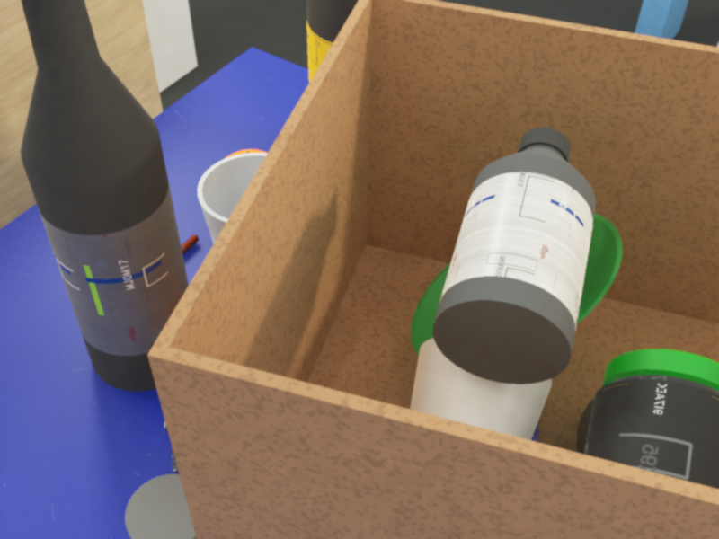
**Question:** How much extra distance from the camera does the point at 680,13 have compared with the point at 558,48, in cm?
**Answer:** 155.0 cm

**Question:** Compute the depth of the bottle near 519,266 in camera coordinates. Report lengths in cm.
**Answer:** 42.0 cm

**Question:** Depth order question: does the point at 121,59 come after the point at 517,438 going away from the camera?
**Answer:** yes

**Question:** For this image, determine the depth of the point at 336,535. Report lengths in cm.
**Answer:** 41.1 cm

